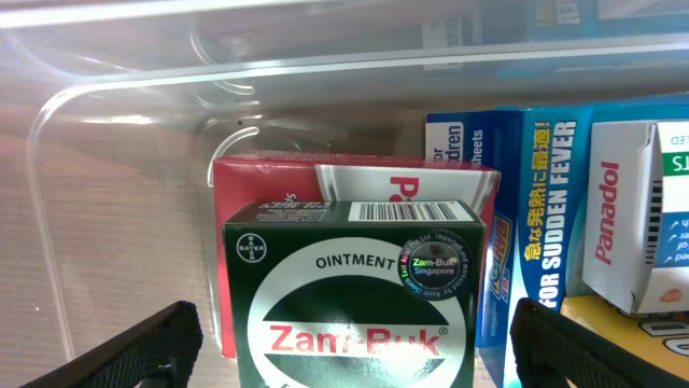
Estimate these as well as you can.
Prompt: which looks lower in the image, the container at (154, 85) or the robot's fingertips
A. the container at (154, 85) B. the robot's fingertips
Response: B. the robot's fingertips

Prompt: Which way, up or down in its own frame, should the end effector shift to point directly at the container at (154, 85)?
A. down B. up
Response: B. up

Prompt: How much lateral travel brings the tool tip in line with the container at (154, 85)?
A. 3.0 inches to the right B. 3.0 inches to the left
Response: B. 3.0 inches to the left

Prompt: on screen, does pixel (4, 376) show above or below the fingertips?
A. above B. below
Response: B. below

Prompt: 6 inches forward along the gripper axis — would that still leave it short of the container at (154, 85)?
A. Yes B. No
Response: B. No

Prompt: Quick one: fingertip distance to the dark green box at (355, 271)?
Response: 0.7 inches.

